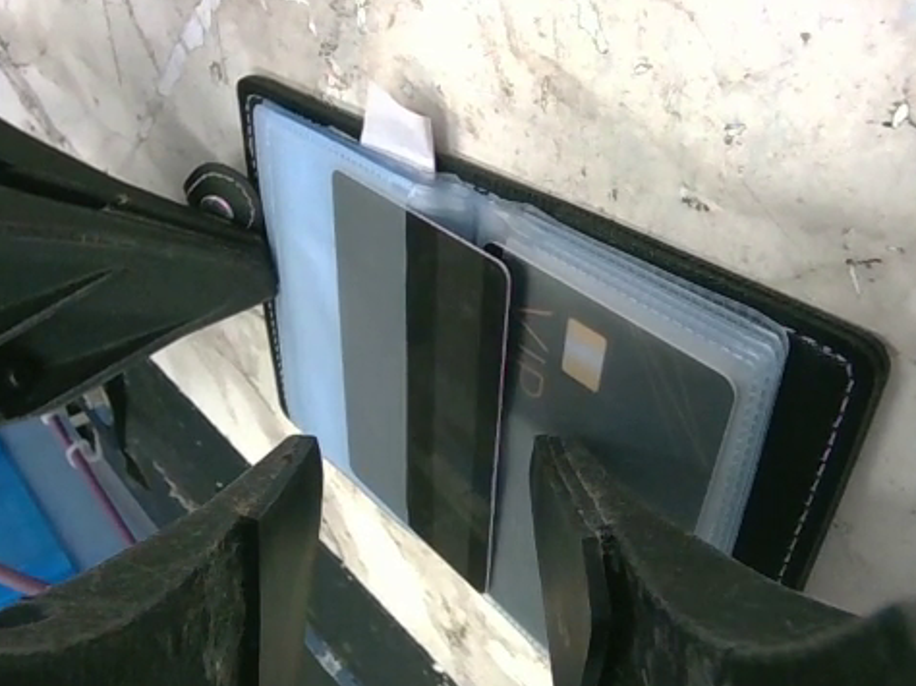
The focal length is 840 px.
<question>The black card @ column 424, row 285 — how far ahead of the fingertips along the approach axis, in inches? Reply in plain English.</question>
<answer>Along the gripper's pointing direction, the black card @ column 424, row 285 lies ahead of the fingertips by 1.3 inches.</answer>
